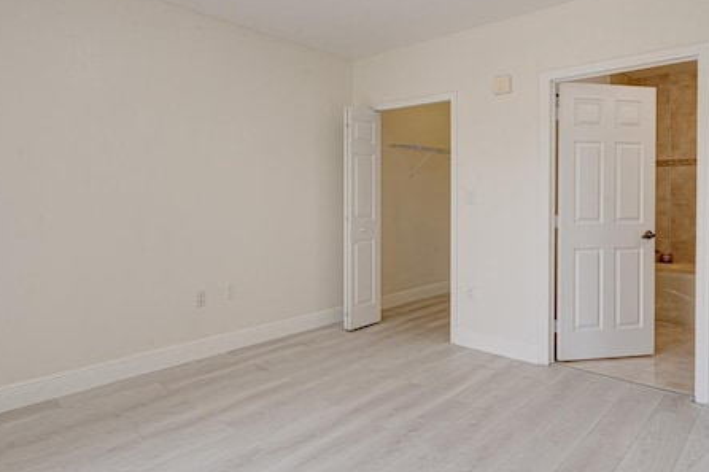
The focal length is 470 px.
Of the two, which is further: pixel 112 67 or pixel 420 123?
pixel 420 123

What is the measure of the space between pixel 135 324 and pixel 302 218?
5.97ft

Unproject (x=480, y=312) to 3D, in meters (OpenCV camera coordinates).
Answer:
(1.03, 0.62, 4.22)

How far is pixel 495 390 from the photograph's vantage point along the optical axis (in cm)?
335

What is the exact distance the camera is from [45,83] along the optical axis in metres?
2.67

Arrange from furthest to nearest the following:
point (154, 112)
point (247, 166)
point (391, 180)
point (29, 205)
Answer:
point (391, 180) → point (247, 166) → point (154, 112) → point (29, 205)

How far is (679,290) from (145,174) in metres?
5.13

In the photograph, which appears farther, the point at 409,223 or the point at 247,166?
the point at 409,223

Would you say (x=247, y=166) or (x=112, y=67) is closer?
(x=112, y=67)

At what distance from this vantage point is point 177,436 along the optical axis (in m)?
2.52

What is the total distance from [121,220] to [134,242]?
19 cm

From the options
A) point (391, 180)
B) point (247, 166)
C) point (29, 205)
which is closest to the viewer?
point (29, 205)

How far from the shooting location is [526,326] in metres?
3.97

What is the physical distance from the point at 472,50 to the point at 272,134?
1.85 metres

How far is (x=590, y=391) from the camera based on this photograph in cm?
340

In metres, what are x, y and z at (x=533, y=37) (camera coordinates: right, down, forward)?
(1.36, -1.54, 3.76)

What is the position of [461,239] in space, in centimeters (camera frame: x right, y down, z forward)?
(90, 1, 429)

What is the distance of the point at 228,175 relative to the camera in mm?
3805

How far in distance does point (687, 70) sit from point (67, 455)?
6.82 metres

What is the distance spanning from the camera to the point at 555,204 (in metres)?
3.89

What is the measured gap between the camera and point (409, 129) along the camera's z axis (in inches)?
224

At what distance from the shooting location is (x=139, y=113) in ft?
10.4

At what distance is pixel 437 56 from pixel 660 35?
163cm
